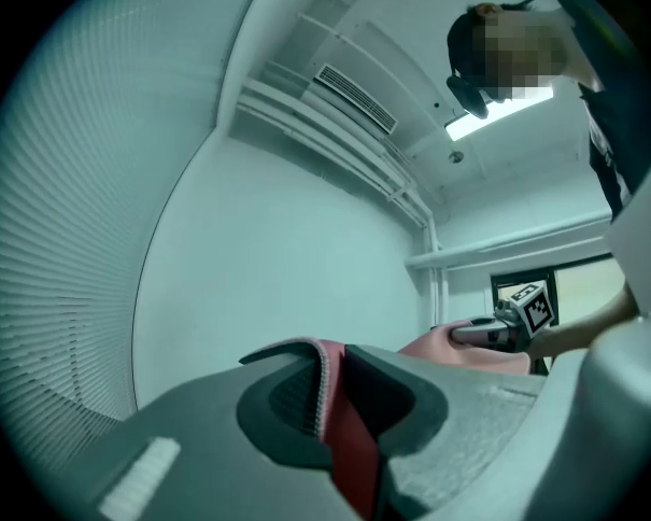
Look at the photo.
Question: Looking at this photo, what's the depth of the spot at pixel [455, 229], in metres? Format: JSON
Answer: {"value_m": 2.14}

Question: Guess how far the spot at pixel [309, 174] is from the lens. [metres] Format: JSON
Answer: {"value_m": 1.59}

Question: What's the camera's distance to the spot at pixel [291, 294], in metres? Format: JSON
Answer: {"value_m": 1.25}

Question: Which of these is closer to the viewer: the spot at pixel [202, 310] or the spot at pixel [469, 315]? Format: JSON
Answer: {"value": "spot at pixel [202, 310]"}

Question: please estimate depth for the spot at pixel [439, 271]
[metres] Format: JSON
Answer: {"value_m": 2.23}

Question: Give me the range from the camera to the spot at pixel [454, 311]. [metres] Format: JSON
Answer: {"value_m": 1.93}

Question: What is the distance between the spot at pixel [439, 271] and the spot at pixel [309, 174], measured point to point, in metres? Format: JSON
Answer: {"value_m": 2.34}

